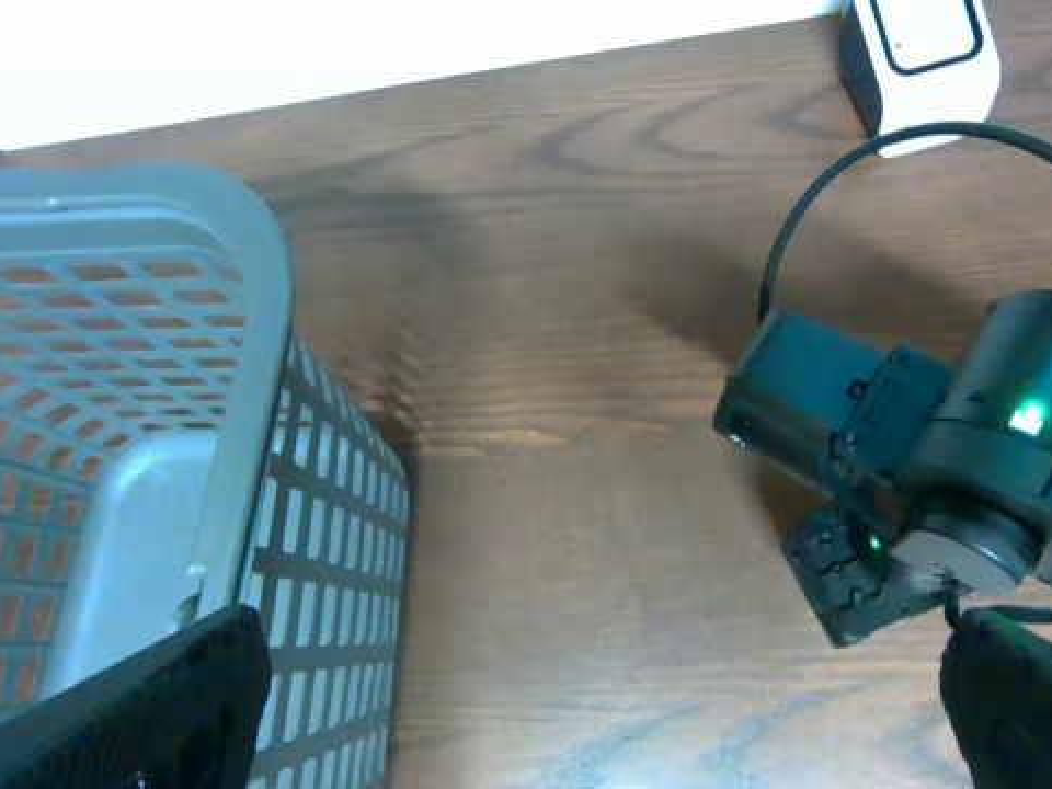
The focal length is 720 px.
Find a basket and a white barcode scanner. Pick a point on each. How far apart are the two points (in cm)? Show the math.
Basket: at (147, 474), depth: about 50.9 cm
White barcode scanner: at (917, 51), depth: about 51.0 cm
Offset across the image: about 63.3 cm
Depth offset = 51.0 - 50.9 = 0.1 cm
Distance = sqrt(offset across the image^2 + depth offset^2) = sqrt(63.3^2 + 0.1^2) = 63.3 cm
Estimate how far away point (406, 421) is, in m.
0.529
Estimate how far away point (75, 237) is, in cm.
29.2
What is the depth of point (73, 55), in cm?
58.0
